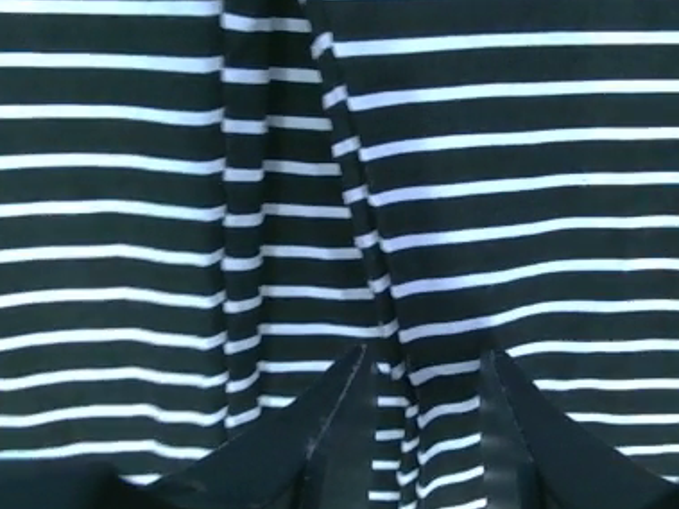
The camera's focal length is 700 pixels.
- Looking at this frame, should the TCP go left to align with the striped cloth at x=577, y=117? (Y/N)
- N
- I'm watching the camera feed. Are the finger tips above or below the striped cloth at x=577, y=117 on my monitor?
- below
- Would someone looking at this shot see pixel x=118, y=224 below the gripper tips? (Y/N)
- N
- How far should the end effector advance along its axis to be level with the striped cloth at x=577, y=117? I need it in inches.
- 1.3 in
